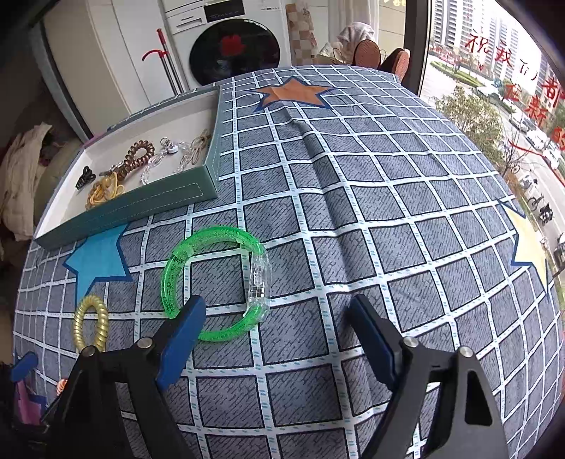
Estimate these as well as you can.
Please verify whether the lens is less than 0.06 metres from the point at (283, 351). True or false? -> false
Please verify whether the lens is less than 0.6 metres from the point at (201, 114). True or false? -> true
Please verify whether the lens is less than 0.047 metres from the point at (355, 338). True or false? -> false
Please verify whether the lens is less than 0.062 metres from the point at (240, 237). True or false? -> false
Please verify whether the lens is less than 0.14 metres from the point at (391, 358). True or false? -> true
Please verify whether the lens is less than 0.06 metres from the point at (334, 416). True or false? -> false
